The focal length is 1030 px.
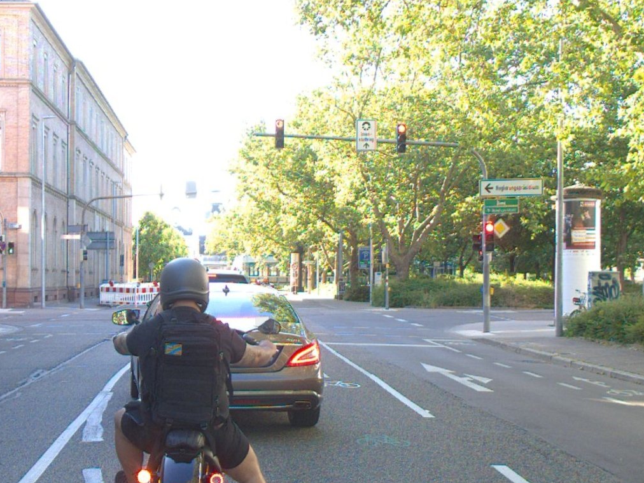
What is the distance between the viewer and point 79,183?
6242cm

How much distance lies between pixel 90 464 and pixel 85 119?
5962 centimetres

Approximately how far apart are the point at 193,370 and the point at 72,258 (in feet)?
185

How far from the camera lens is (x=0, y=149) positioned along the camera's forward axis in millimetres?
47489

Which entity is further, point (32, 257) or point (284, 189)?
point (284, 189)

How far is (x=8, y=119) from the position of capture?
47317 mm

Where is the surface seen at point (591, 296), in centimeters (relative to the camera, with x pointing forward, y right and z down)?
(2785, 711, 141)

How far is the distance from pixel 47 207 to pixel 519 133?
24.3 meters

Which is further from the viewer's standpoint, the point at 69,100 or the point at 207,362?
the point at 69,100

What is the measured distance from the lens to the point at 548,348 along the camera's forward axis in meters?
23.0

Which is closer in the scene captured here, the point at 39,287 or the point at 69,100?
the point at 39,287

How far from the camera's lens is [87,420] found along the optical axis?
35.9 feet

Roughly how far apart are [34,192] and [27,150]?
2.12 meters

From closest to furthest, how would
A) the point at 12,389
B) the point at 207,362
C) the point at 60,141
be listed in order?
1. the point at 207,362
2. the point at 12,389
3. the point at 60,141

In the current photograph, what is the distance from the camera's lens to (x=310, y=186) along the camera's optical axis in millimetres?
71402

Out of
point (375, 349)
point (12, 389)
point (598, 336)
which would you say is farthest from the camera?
point (598, 336)

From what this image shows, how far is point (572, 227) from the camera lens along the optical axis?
33.0m

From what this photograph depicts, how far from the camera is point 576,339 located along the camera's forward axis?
25.3 metres

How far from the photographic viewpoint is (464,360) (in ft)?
67.0

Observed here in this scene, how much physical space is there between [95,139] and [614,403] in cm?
6055

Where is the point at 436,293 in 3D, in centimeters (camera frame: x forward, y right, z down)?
(5470, 601, 260)

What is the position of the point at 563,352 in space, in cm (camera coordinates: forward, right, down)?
(2203, 506, 224)

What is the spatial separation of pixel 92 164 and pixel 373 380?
55.6 meters
